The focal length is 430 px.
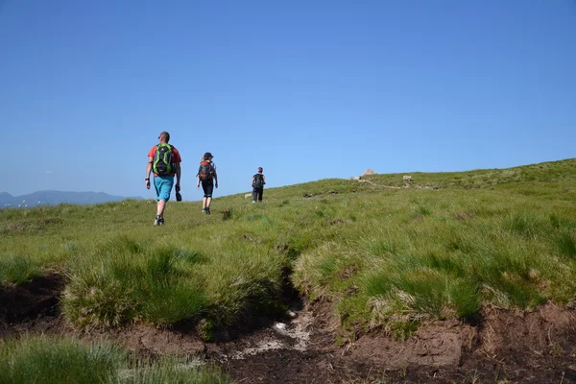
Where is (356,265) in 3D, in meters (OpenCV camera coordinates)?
(1.06, 1.14, 6.61)

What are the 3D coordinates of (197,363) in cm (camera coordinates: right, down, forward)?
(-92, 174, 434)

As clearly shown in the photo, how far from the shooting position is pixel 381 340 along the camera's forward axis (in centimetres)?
483

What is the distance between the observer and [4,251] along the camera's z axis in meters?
8.62

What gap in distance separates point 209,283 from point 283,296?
1739 mm

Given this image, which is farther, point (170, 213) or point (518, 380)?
point (170, 213)

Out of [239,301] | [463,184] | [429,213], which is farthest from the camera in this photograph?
[463,184]

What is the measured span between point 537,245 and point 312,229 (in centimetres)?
504

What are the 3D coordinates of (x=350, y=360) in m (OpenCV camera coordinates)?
(0.68, 1.82, 4.62)

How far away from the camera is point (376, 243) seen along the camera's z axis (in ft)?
22.3

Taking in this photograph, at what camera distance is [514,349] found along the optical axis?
445 centimetres

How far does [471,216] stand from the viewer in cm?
903

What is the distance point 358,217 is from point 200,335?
6624mm

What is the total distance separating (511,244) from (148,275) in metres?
4.96

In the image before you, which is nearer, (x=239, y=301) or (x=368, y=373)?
(x=368, y=373)

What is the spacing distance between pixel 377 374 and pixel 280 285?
10.4 feet

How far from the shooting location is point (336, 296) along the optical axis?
20.1ft

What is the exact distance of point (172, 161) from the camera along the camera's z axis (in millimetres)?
12742

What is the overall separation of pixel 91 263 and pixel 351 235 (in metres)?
4.62

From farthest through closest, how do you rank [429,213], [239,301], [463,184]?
[463,184]
[429,213]
[239,301]

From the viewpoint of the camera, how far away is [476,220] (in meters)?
7.87

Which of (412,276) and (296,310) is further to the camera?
(296,310)

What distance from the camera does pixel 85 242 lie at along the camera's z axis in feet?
29.5
